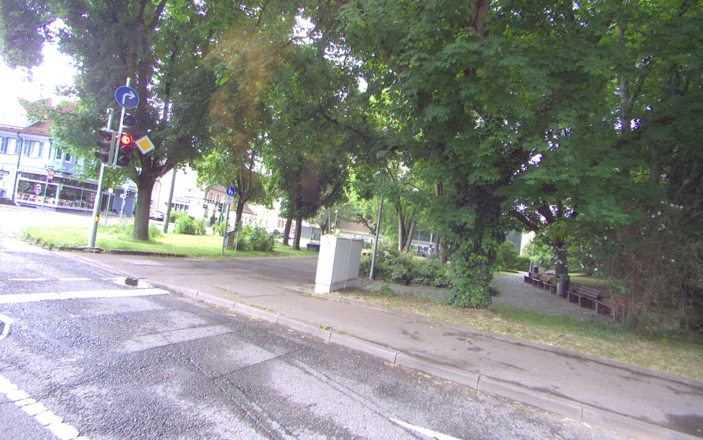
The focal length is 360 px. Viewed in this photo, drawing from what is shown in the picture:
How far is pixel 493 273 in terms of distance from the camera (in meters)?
8.24

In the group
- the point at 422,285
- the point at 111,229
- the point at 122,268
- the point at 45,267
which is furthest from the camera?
the point at 111,229

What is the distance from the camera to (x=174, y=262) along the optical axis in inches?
444

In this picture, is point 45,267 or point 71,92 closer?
point 45,267

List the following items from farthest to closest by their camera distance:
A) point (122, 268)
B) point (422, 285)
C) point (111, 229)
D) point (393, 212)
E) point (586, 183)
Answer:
point (393, 212), point (111, 229), point (422, 285), point (122, 268), point (586, 183)

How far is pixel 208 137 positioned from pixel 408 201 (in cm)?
993

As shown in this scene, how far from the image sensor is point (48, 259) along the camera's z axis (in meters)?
8.56

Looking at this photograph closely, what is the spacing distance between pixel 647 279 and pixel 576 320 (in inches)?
114

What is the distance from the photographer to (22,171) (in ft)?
117

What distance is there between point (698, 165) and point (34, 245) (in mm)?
17892

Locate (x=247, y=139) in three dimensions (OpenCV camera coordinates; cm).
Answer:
(-376, -309, 1284)

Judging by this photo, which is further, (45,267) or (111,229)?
(111,229)

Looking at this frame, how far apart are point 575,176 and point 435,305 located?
419 cm

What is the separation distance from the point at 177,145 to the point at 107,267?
6.84 metres

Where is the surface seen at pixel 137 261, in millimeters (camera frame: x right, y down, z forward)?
(-6034, 865, 10112)

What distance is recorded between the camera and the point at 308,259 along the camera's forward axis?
67.8 feet

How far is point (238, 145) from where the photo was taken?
41.9 ft

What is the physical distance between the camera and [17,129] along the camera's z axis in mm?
37072

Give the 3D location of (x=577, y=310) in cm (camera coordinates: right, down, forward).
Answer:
(817, 281, 1316)

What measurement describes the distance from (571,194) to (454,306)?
141 inches

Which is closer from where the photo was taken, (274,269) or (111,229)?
(274,269)

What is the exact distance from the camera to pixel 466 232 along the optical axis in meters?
8.65

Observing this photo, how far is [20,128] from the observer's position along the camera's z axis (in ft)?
123
